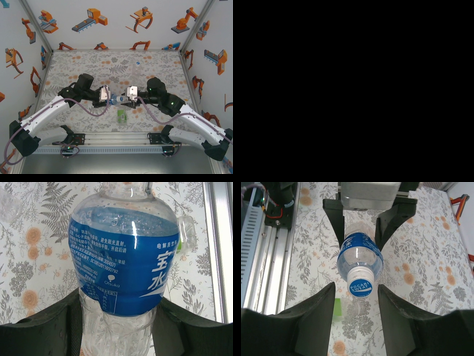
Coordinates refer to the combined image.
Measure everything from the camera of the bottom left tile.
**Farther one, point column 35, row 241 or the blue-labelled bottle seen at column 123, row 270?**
Point column 35, row 241.

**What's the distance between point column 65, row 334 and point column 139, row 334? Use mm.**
46 mm.

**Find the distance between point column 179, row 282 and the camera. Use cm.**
30.5 cm.

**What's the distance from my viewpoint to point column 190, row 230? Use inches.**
10.2 in.

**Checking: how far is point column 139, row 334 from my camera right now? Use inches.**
4.2 in.

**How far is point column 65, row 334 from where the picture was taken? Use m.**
0.092 m.

